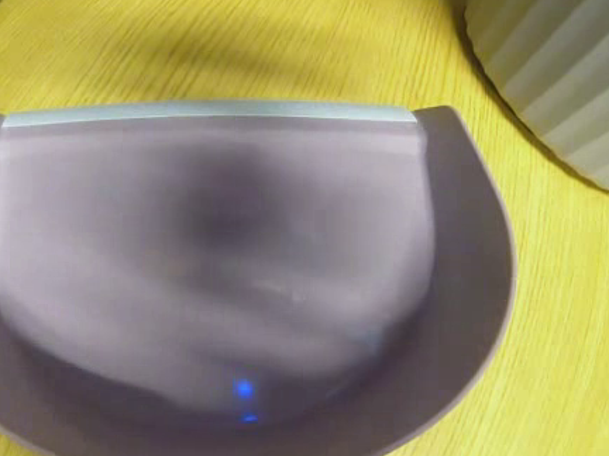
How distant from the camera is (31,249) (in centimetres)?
14.1

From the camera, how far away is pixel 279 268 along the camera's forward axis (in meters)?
0.160

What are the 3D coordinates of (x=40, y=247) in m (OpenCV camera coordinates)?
(-0.095, 0.007, 0.142)

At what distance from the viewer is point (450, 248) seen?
167 millimetres

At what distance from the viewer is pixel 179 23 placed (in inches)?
7.35

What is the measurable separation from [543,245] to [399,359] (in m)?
0.101

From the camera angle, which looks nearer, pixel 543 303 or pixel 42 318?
pixel 42 318

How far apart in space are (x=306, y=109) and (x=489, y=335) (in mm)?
112

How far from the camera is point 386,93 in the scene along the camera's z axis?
0.648 feet

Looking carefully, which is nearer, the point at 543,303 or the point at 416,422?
the point at 416,422

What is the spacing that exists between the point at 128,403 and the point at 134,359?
0.058 feet

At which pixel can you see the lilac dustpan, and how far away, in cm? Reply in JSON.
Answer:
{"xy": [213, 258], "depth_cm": 15.6}

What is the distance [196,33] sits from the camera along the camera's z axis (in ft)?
0.613

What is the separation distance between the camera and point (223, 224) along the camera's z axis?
0.160 metres

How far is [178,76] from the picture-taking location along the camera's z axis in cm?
17.8

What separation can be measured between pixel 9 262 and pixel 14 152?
5.0 cm

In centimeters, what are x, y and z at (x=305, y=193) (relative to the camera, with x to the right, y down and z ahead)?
(0.1, -1.5, 16.8)
